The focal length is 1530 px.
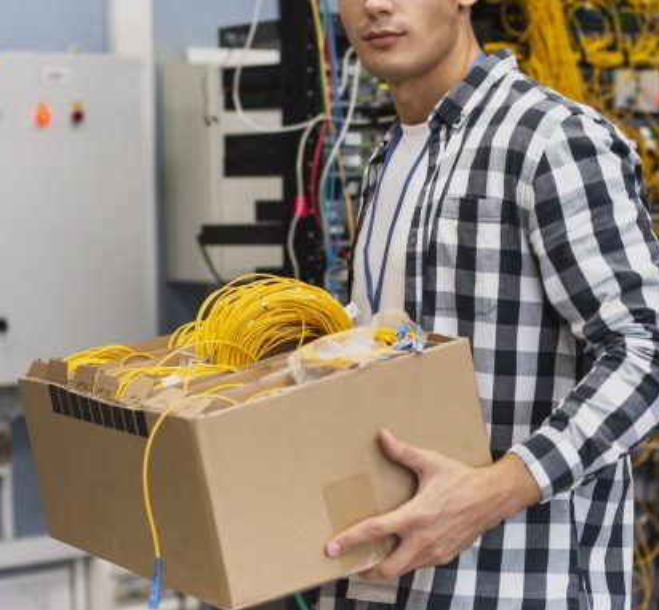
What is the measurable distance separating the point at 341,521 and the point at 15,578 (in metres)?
2.68

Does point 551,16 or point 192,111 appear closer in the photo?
point 551,16

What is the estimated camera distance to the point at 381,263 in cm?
185

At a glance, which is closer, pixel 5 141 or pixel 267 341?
pixel 267 341

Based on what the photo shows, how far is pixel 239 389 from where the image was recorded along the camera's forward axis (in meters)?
1.54

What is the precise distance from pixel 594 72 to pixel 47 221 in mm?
1421

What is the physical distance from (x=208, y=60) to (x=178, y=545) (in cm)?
285

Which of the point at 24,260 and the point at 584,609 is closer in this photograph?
the point at 584,609

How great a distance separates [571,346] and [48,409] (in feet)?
1.97

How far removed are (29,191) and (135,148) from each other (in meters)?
0.32

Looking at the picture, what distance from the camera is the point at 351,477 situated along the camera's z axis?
5.10 feet

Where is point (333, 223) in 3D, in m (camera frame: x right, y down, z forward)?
(0.01, -0.16, 3.04)

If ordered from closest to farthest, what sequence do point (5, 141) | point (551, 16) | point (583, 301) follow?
point (583, 301), point (551, 16), point (5, 141)

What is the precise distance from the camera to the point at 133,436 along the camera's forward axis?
1571 millimetres

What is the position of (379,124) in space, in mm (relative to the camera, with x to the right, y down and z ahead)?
(102, -365, 3083)

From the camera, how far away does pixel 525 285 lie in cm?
169

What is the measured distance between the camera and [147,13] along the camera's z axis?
13.8ft

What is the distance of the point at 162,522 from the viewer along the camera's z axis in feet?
5.15

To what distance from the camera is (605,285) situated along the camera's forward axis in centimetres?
160

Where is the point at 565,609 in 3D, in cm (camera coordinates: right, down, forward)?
(26, 34, 170)

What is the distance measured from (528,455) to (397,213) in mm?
390

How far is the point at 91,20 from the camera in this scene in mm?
4166

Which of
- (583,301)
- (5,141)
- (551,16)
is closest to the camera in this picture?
(583,301)
